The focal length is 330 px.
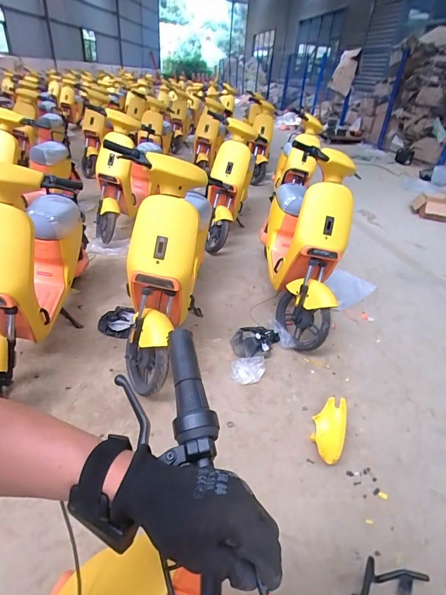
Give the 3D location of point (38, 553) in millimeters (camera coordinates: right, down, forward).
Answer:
(-633, 878, 1129)

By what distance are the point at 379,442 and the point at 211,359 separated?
3.077ft

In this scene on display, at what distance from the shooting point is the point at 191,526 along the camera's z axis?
0.27m

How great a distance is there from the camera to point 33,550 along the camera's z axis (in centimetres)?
113.4

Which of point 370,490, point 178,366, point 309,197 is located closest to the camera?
point 178,366

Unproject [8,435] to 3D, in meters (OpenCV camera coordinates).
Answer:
(-0.185, 0.119, 0.283)

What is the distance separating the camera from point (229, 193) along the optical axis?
2845mm

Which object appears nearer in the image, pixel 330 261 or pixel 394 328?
pixel 330 261

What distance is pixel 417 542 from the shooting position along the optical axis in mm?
1220

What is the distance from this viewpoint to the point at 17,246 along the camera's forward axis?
141.0 cm

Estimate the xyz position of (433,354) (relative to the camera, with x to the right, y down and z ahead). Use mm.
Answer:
(1249, 336, 1956)

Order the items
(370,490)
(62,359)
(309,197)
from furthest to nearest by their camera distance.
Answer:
(62,359) → (309,197) → (370,490)

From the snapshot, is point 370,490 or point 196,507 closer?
point 196,507

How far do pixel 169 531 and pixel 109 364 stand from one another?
168.8cm

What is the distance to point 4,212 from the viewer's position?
134.8cm

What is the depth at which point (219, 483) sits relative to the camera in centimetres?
29.0

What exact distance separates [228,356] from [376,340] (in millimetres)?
961

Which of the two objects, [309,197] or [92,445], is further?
[309,197]

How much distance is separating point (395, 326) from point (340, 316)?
13.95 inches

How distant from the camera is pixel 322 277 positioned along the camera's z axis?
194.0 centimetres

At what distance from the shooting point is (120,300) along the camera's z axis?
234.8cm

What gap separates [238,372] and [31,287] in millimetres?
1095

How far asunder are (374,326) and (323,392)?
74.0 cm
